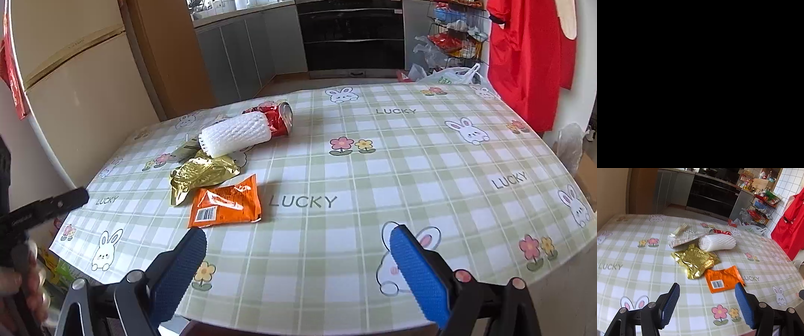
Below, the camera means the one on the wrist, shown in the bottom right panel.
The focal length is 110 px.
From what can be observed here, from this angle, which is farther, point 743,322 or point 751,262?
point 751,262

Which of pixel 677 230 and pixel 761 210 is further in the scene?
pixel 761 210

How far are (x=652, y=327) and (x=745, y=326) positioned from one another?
0.258m

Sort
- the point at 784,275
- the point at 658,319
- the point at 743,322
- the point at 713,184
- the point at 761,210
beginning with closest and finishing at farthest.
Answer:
1. the point at 658,319
2. the point at 743,322
3. the point at 784,275
4. the point at 761,210
5. the point at 713,184

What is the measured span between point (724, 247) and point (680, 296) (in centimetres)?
22.0

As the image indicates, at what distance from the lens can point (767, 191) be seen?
1205 millimetres

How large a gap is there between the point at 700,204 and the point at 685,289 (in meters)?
2.033

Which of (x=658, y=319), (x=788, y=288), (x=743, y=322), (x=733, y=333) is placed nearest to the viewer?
(x=658, y=319)

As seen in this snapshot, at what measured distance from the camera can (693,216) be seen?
188.9 centimetres

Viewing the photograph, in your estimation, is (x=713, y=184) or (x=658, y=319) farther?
(x=713, y=184)

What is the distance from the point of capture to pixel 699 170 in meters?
1.868

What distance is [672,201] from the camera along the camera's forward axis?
1943 mm

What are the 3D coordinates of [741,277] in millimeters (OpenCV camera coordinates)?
(132, 83, 321)

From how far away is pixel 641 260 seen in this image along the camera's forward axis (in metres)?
0.286

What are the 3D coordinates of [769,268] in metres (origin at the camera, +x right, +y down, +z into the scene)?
(0.334, 0.078, 0.436)

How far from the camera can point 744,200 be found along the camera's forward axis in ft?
5.892

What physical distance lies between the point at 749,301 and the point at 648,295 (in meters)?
0.227

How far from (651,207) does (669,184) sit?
86.0 centimetres

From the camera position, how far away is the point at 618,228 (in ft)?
1.211

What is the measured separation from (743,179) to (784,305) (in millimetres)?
2593

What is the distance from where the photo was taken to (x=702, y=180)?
1672 millimetres

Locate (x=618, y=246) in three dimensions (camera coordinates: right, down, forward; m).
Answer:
(-0.292, -0.022, 0.296)

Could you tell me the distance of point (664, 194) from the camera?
141.2 centimetres
